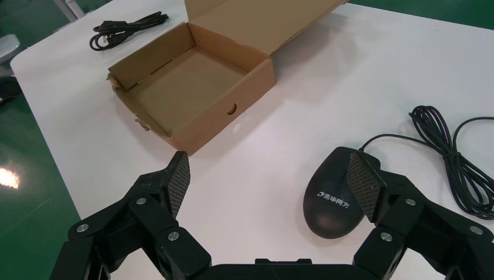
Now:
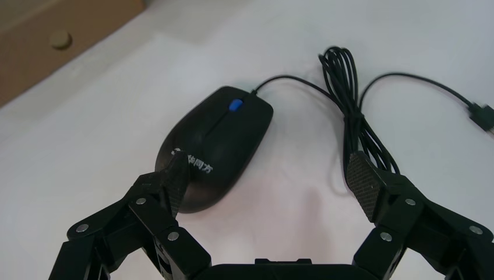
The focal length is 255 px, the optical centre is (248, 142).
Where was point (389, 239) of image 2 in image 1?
on the gripper
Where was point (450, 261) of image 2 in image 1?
on the gripper
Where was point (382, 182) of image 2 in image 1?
on the gripper
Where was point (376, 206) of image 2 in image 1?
on the gripper
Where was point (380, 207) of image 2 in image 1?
on the gripper
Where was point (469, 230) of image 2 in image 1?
on the gripper
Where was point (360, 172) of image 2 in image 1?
on the gripper
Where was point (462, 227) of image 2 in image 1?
on the gripper
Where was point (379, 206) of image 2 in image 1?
on the gripper
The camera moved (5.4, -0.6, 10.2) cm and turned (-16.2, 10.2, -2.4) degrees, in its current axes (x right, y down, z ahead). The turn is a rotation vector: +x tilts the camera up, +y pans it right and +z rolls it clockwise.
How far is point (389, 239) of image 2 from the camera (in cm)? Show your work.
In image 1: it moves with the camera, so can't triangulate
Depth by eye ≈ 7.7 cm
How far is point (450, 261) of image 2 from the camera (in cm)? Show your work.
In image 1: it moves with the camera, so can't triangulate
Depth by eye ≈ 8.8 cm
